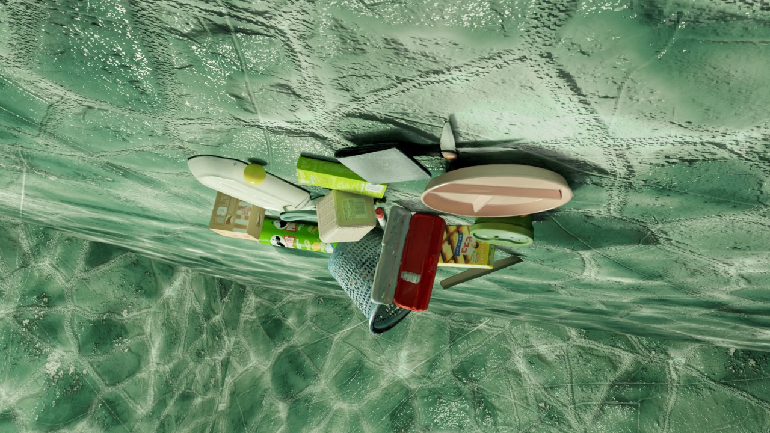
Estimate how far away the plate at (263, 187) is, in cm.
112.4
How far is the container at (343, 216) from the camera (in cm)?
106.0
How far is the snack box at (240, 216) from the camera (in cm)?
126.9
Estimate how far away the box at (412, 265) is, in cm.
111.2
